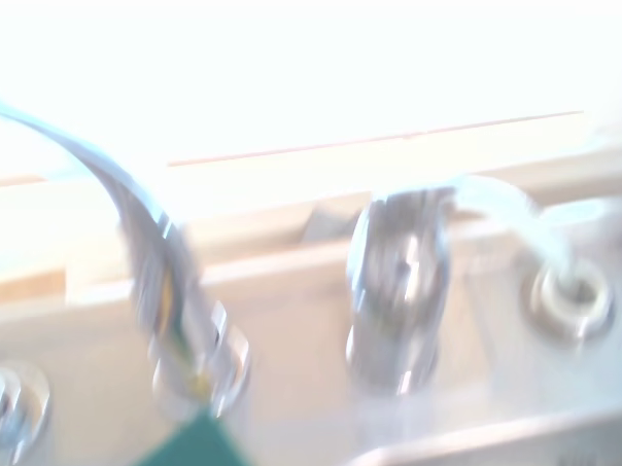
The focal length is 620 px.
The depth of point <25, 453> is 31.0 cm.
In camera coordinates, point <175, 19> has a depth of 38.0 cm.
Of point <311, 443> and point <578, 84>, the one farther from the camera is point <578, 84>.
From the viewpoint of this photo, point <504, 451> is 30.1 cm away.
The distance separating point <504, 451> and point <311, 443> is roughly 9.4 cm.
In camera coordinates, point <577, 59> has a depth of 45.7 cm.
